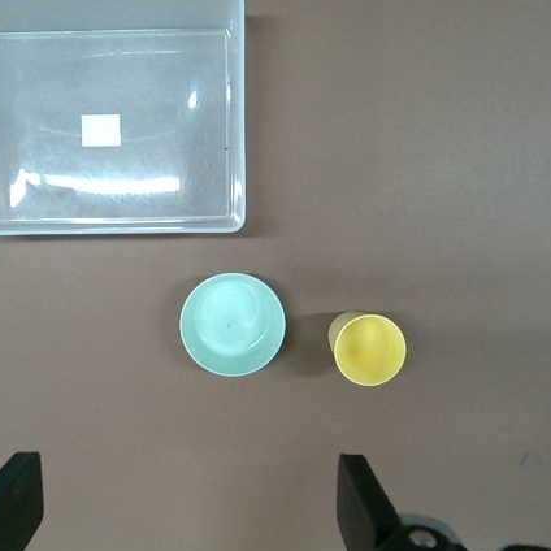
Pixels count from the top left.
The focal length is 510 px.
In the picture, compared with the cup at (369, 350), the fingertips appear lower.
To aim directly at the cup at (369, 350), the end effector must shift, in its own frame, down.
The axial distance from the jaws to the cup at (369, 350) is 411 mm.
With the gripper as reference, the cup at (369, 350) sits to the right.
